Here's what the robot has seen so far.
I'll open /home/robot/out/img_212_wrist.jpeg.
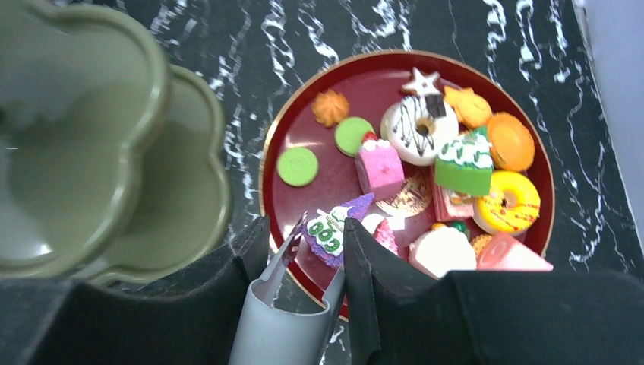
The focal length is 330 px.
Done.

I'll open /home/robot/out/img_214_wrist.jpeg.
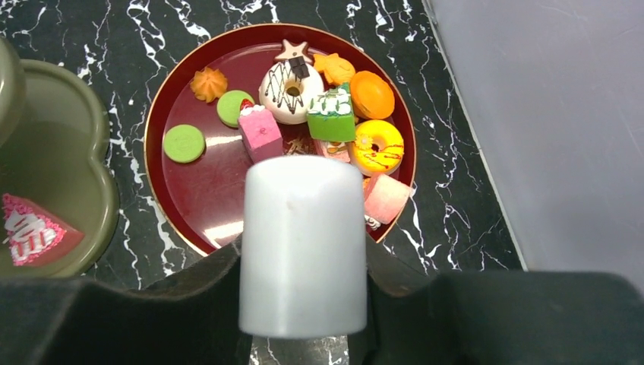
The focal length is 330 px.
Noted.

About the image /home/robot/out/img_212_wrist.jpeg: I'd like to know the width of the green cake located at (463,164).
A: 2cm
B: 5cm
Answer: B
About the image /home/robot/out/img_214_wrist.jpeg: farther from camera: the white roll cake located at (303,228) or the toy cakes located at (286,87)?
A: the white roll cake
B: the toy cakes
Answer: B
